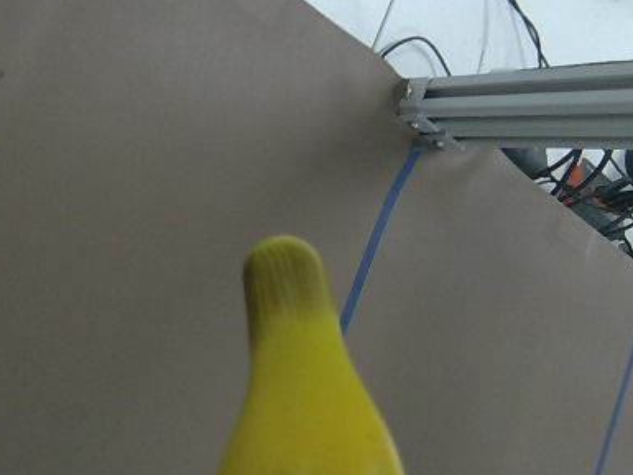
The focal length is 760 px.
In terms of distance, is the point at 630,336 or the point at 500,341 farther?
the point at 630,336

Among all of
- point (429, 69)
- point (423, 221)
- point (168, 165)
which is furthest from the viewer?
point (429, 69)

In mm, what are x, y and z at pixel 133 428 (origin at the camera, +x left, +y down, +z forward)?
(117, 122, 490)

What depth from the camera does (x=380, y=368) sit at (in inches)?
24.50

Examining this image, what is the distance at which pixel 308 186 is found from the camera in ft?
1.824

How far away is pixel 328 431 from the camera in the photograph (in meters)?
0.138

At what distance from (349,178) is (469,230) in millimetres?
144

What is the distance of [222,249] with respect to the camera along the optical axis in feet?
1.698

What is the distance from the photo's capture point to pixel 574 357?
786mm

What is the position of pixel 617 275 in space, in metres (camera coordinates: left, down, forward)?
(-0.306, 0.037, 0.818)

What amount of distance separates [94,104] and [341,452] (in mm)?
361

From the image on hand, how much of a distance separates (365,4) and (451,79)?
18.2cm

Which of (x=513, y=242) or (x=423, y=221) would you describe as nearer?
(x=423, y=221)

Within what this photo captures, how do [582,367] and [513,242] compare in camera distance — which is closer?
[513,242]

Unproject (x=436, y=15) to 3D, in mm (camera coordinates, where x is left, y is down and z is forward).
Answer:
(-120, -223, 766)

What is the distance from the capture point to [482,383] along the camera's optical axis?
27.65 inches

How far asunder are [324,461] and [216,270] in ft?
1.278

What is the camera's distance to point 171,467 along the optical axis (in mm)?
512

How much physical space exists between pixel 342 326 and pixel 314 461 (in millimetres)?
459

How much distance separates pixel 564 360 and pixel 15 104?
1.895 feet

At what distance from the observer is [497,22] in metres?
0.821

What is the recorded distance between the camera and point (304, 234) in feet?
1.834

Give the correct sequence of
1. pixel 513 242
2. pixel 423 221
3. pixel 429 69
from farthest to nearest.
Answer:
pixel 429 69 > pixel 513 242 > pixel 423 221
